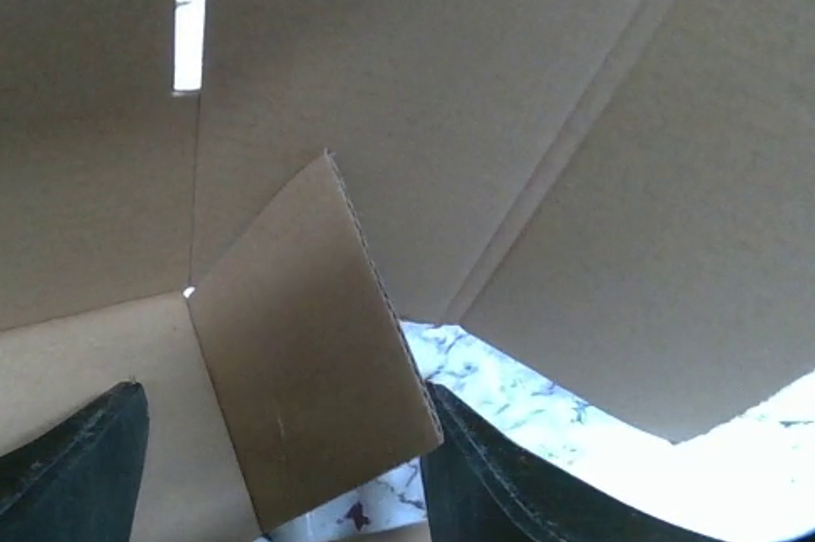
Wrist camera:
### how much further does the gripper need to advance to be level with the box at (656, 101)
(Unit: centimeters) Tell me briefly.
Roughly 1.8 cm.

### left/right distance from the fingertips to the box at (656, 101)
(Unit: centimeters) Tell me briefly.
Estimate: 6.2 cm right.

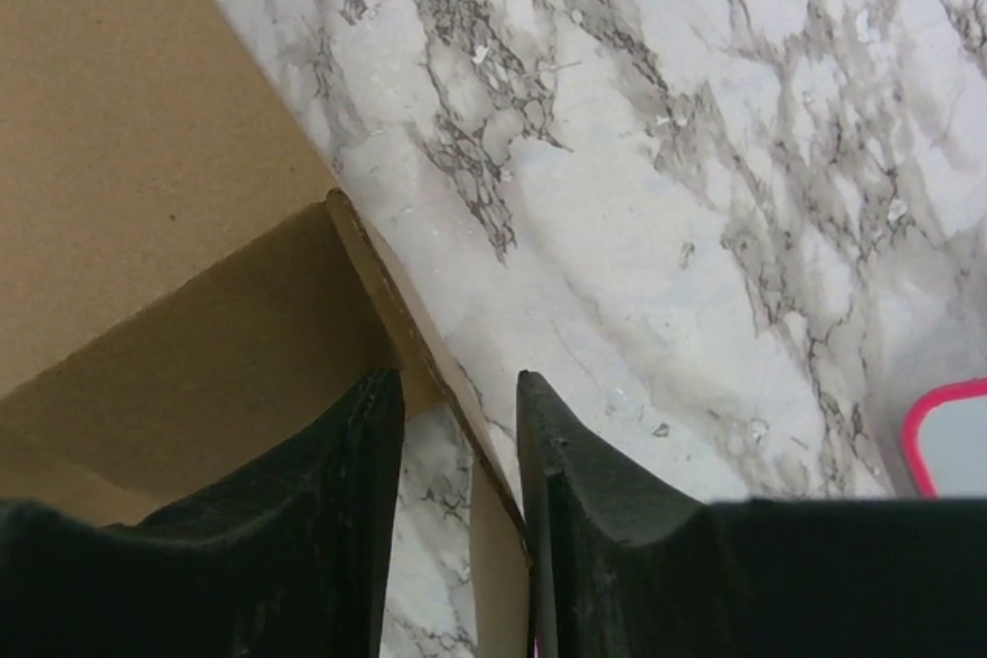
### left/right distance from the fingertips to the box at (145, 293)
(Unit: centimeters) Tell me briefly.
Estimate: 4.3 cm left.

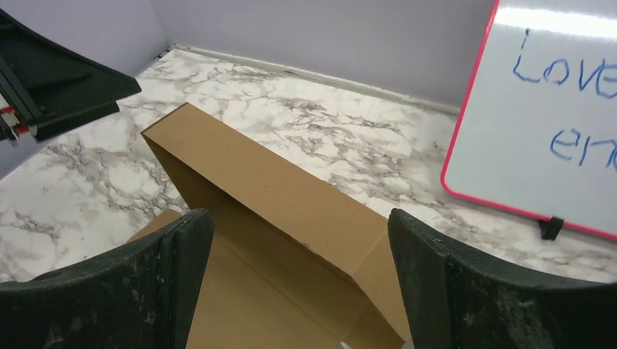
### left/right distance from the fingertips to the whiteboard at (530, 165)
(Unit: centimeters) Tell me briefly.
Estimate: 29.6 cm right.

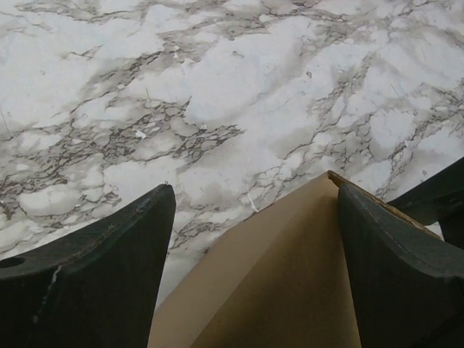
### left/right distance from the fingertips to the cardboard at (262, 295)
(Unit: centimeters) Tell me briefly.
Estimate: 0.3 cm right.

